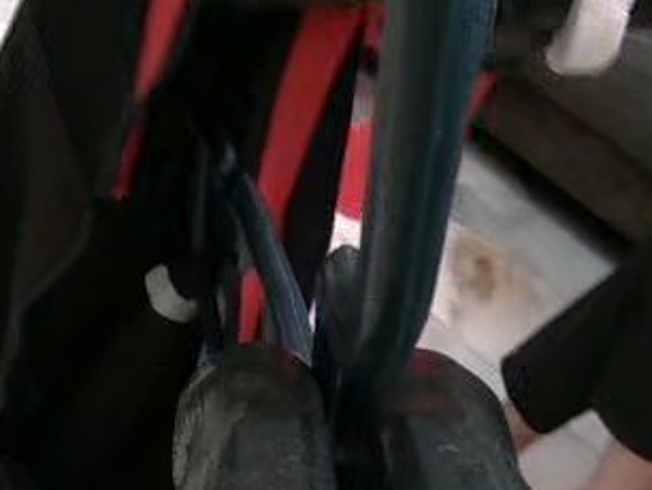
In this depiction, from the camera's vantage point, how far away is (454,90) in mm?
65

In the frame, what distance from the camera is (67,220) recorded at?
220mm

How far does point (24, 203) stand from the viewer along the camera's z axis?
238 mm

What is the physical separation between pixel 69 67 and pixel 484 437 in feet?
0.549

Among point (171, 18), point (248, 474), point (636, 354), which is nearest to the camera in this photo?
point (248, 474)

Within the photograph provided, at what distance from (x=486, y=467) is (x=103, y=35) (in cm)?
16.0

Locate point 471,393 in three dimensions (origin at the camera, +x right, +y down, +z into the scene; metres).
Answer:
(0.013, 0.013, 0.078)

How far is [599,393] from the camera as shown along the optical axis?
887mm

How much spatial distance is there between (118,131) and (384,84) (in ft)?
0.472

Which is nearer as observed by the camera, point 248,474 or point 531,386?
point 248,474

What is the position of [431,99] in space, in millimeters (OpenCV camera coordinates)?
(8, -11, 65)

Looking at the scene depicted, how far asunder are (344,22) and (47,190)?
88 mm

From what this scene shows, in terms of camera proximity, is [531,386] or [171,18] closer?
[171,18]

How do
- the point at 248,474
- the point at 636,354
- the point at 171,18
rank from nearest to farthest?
the point at 248,474 → the point at 171,18 → the point at 636,354

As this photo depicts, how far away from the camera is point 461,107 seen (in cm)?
6.5

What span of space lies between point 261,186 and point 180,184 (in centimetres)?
3.3

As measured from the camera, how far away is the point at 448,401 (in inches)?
2.95

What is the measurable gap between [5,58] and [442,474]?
7.85 inches

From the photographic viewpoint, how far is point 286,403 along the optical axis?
7.4 centimetres

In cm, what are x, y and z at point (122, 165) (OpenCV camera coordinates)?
(-4.9, -1.9, 20.4)

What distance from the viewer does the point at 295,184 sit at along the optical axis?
0.218 meters

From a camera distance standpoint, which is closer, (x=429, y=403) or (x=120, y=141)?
(x=429, y=403)

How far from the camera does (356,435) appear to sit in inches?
3.05
